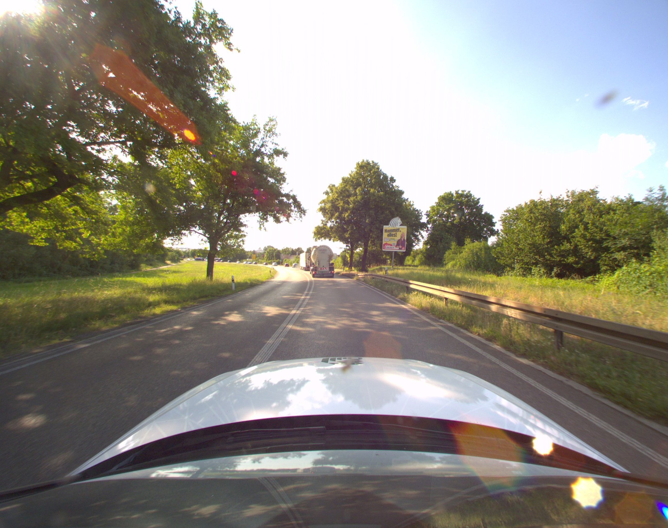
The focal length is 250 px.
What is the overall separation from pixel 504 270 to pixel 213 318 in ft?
74.2

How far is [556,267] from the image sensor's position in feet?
58.4

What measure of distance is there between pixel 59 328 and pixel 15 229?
13.0 metres

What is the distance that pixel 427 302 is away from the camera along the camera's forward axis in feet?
27.1

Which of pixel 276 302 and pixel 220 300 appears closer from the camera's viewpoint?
pixel 276 302

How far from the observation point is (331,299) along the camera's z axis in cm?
1098

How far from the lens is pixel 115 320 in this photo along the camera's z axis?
7.32 m

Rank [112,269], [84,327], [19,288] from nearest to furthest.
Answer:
1. [84,327]
2. [19,288]
3. [112,269]

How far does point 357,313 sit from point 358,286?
956cm

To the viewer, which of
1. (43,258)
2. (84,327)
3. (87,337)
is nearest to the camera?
(87,337)

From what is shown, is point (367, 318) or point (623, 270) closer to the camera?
point (367, 318)

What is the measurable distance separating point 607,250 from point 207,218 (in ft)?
82.0

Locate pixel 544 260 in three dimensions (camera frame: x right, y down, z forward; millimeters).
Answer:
(15569, -177, 18900)

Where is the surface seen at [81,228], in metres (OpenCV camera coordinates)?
(-13.97, -1.83, 13.58)

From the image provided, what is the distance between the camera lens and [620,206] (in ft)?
46.1

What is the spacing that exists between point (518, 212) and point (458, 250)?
23226 mm

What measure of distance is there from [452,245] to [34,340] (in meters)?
50.7

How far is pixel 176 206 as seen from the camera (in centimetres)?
1284

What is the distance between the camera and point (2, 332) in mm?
5620

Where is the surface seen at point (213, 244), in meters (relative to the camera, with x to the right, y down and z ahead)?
(-11.14, -1.57, 22.13)

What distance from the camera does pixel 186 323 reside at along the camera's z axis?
22.6 feet

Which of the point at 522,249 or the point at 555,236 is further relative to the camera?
the point at 522,249

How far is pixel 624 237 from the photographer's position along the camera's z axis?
12627 millimetres
